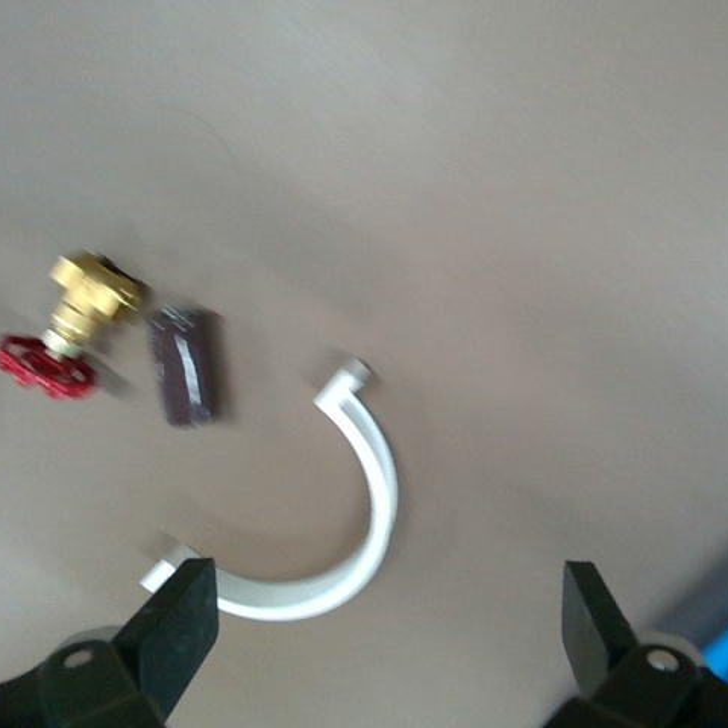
Which sideways direction, as seen in the image, moves the gripper away from the dark capacitor at pixel <181, 332>?
Right
Which direction in the image should the red handwheel at pixel <65, 378> move to be in line with the gripper? Say right or left.
Right
